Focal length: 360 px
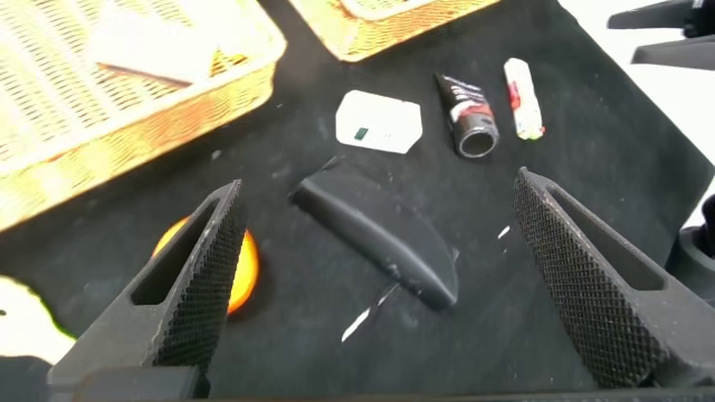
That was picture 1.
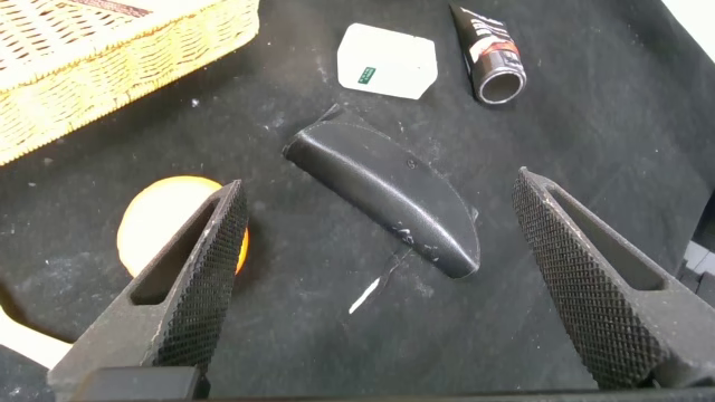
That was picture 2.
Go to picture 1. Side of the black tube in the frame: right.
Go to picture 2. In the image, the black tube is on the right.
